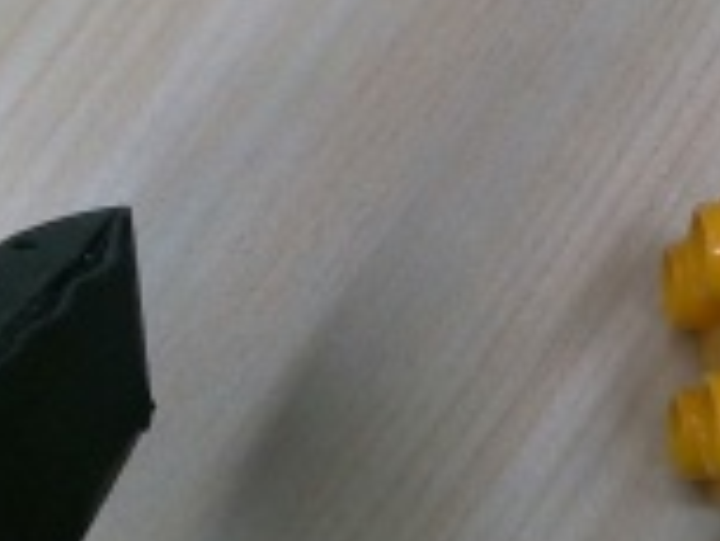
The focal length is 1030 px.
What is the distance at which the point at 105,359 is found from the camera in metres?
0.090

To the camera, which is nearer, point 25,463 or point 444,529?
point 25,463

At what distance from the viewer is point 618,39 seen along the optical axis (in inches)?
4.97

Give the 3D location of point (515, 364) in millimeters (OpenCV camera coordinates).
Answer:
(18, 11, 119)

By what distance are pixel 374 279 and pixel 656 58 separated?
45 mm

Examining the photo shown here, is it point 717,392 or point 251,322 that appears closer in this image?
point 717,392

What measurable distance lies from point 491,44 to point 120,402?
0.066 meters

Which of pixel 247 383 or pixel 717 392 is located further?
pixel 247 383

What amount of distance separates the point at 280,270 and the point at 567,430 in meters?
0.039

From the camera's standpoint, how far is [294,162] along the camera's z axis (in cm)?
12.8

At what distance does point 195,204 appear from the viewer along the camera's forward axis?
5.05 inches

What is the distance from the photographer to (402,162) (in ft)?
0.414

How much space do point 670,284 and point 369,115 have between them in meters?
0.043

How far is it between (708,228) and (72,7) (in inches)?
3.52

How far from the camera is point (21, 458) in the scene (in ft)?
0.248

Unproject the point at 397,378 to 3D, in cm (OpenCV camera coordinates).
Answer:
(0.5, 1.3, 12.1)

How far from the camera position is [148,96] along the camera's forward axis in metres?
0.132

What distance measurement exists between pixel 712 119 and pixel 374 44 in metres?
0.044

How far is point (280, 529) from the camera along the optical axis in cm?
11.9

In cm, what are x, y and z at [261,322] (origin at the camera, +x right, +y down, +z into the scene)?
(-1.1, 0.6, 12.4)

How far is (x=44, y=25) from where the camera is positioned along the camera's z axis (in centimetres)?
13.6
